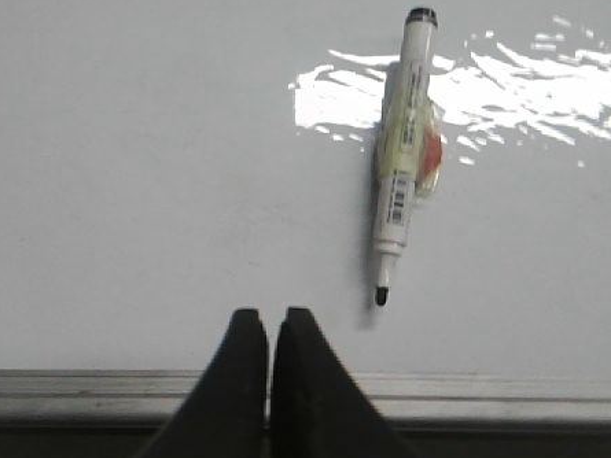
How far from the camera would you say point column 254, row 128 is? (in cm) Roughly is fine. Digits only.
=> 33
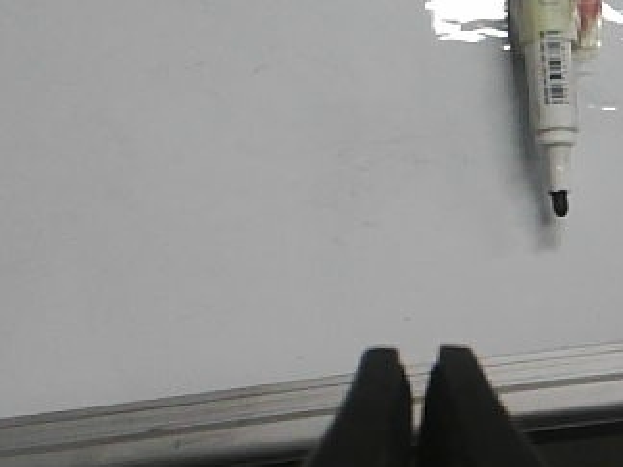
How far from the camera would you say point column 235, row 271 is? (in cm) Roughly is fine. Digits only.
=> 30
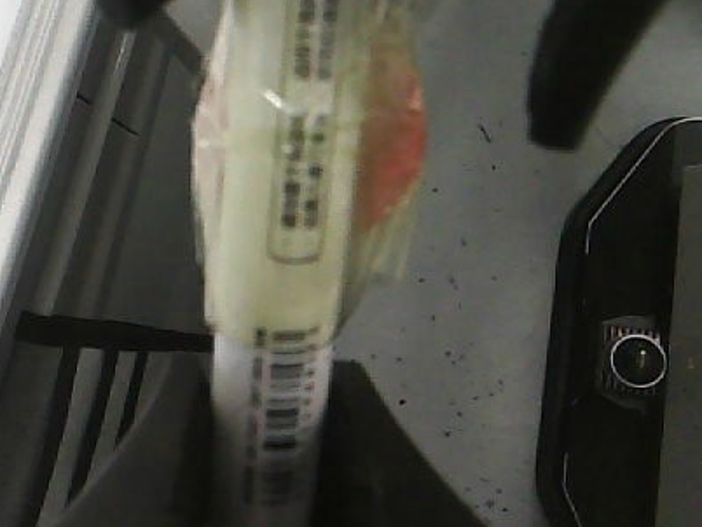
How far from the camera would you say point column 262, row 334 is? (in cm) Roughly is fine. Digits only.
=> 10
